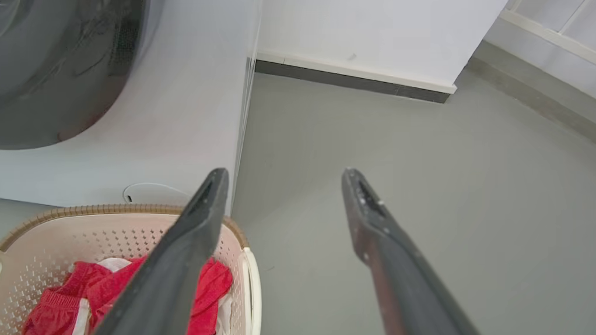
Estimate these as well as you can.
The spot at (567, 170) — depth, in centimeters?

93 cm.

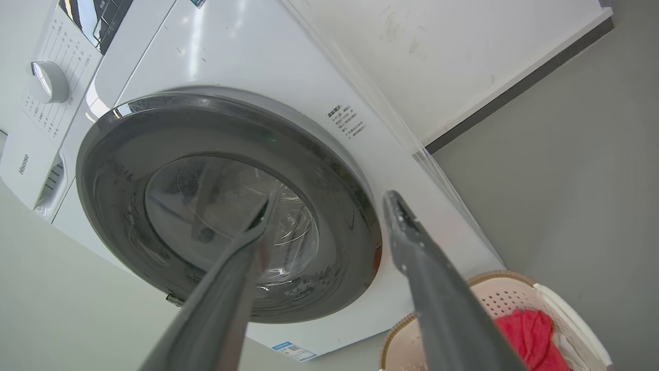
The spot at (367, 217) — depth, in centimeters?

36 cm.

